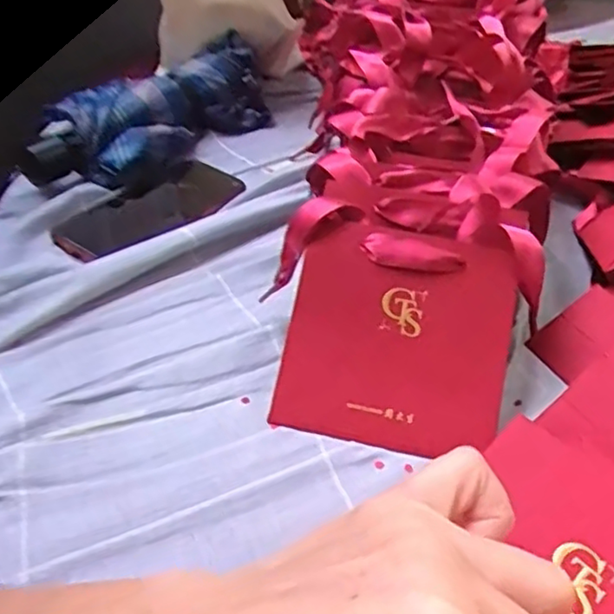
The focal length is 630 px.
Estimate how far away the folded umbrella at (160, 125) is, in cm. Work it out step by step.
Opposite edges: (20, 169), (259, 72)
Real span: about 25.4 cm
Span in the image = sqrt((259 - 20)^2 + (169 - 72)^2) = 258 px
Depth = focal length * real span / span in the image = 630 * 25.4 / 258 = 62.0 cm
